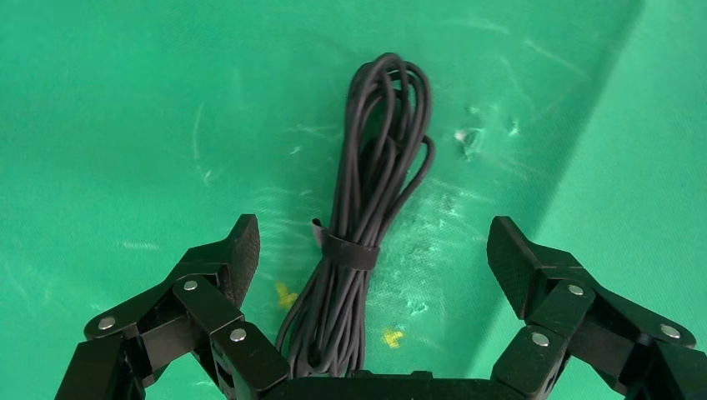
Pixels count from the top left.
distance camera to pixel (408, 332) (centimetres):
19.9
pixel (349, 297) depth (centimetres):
17.0
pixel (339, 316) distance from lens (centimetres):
17.2
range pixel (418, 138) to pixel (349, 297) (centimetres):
8.2
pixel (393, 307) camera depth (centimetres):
19.6
